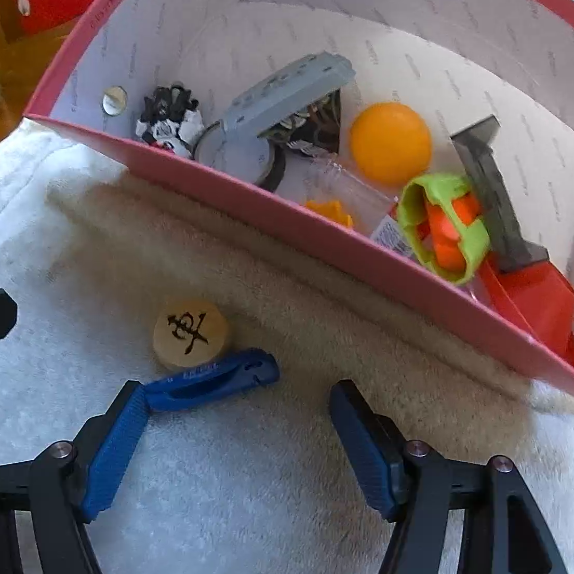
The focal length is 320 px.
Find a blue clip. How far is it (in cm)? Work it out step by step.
Pixel: (250, 369)
Opposite edges: (206, 364), (217, 400)
Size in the image = √((217 - 206)² + (400 - 364)²) = 38 px
True size ≈ 1.4 cm
Distance from the camera = focal length · true size / size in the image = 320 · 1.4 / 38 = 11.8 cm
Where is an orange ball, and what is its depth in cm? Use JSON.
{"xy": [389, 136], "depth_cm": 10.9}
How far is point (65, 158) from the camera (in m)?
0.204
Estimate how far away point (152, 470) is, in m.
0.105
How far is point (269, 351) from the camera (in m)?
0.122
